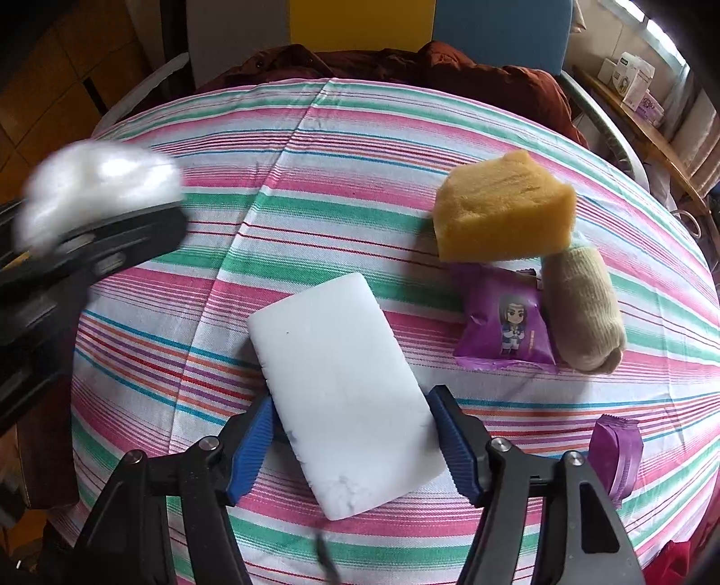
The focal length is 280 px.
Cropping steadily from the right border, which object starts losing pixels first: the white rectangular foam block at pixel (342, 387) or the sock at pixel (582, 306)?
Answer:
the sock
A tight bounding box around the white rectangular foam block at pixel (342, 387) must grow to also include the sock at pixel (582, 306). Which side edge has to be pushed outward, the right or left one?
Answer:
right
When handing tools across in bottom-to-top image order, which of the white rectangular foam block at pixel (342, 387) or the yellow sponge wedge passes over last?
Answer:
the yellow sponge wedge
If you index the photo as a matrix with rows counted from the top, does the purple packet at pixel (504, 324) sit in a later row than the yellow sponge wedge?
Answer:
yes
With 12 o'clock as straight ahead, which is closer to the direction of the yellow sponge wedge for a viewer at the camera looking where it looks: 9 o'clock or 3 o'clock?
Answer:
3 o'clock
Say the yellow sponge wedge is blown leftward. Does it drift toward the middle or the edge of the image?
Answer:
the middle
